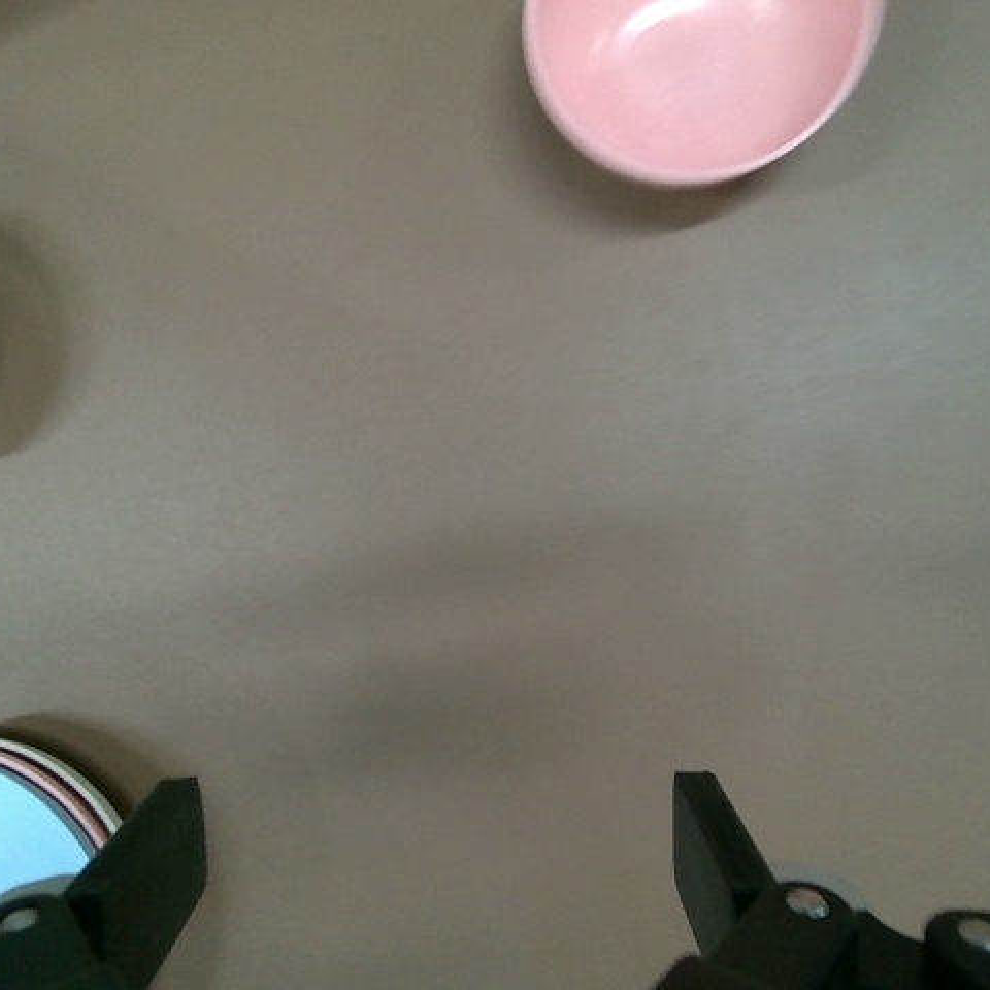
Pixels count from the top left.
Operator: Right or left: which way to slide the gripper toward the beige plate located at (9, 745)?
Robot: I'm going with left.
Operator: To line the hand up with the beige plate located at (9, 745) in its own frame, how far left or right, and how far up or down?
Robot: It's 241 millimeters to the left and 99 millimeters down in the gripper's frame.
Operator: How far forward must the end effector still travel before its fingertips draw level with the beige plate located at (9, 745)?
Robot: About 244 millimeters.
